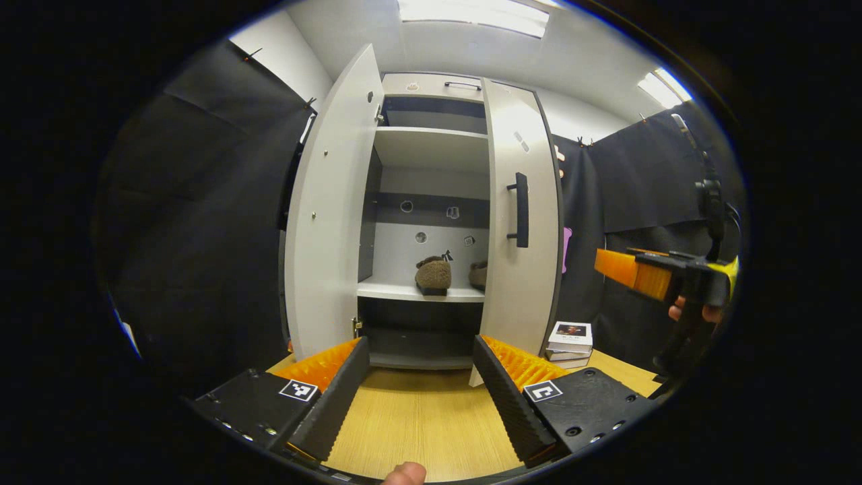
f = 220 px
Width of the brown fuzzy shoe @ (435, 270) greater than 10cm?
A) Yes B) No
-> B
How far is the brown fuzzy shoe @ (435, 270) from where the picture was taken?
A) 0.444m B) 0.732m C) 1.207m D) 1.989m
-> A
